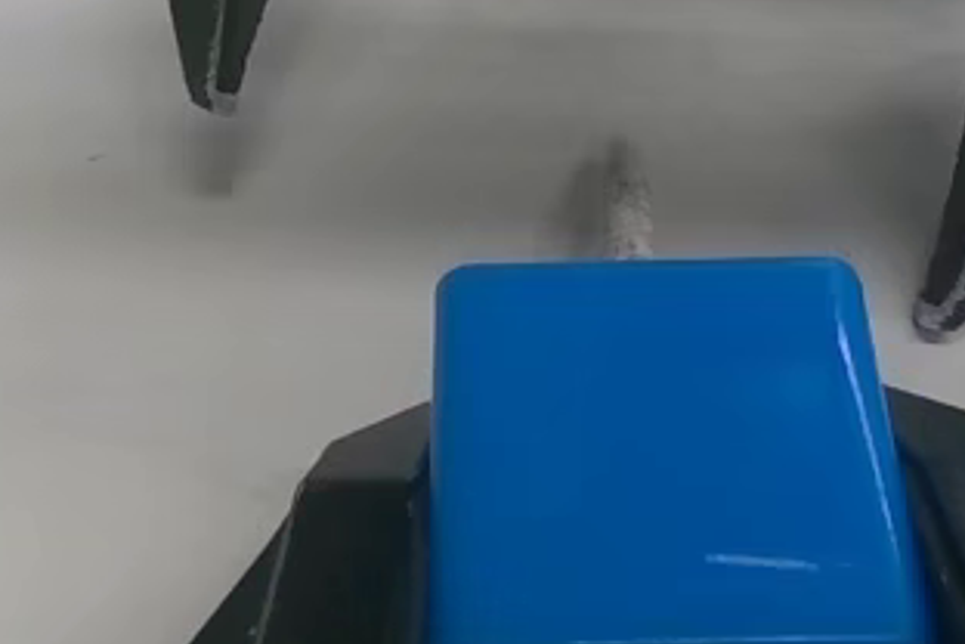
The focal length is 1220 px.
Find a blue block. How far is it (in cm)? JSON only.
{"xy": [672, 509], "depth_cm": 7.1}
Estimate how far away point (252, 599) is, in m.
0.071
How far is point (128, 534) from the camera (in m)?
0.099
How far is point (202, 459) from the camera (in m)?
0.103
